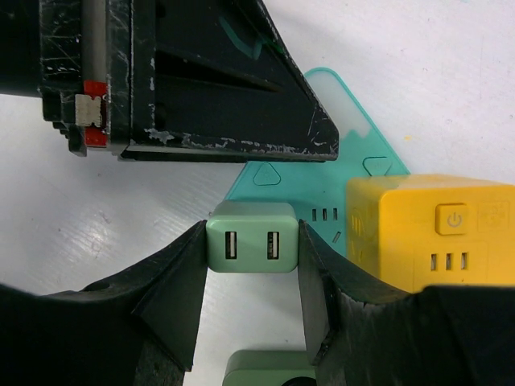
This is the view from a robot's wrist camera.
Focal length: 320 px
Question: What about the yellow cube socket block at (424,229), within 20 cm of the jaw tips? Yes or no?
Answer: yes

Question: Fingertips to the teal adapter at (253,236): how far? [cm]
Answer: Estimated at 1.6 cm.

